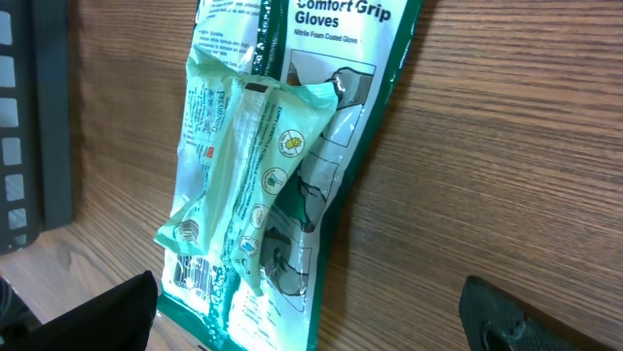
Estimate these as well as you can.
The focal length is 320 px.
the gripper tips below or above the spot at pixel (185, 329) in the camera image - above
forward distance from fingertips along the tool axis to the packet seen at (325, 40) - 9.2 cm
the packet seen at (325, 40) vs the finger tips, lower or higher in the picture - higher
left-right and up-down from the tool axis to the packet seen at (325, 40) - 0.8 cm right, 6.7 cm up
